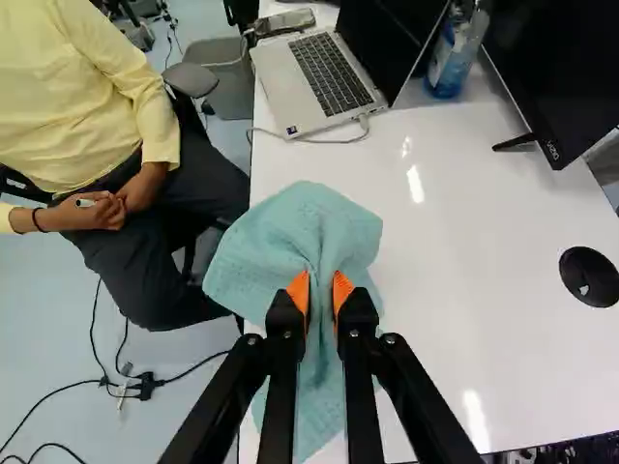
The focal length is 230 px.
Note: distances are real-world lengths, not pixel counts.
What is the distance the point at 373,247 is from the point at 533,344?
10.49 inches

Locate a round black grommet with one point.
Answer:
(589, 276)

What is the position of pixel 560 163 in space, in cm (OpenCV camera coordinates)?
(36.1, -11.4, 33.5)

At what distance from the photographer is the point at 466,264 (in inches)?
13.24

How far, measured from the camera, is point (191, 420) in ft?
0.285

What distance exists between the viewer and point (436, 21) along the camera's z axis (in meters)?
0.348

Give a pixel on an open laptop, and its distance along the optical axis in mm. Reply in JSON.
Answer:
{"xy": [314, 78], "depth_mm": 503}

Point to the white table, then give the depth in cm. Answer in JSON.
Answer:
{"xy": [435, 233], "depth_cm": 36.0}

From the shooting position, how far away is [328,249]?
18.0cm

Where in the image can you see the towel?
(291, 227)

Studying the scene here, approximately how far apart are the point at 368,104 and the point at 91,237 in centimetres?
74.3

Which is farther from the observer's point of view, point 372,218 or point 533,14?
point 533,14

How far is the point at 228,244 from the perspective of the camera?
0.214 m

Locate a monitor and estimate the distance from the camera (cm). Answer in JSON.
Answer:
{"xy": [561, 68], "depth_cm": 31.7}

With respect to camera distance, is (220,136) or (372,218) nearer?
(372,218)

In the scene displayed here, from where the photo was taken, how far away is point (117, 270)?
564mm

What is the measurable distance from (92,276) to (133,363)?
0.554 m

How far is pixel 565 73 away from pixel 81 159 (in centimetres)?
96.6

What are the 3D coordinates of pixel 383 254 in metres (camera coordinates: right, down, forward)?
(0.099, 0.022, 0.352)

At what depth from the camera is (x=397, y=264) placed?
0.344 metres

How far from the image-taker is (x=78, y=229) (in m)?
0.548

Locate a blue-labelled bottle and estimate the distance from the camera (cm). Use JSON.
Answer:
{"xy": [455, 49], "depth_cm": 39.4}

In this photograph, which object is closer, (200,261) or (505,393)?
(505,393)
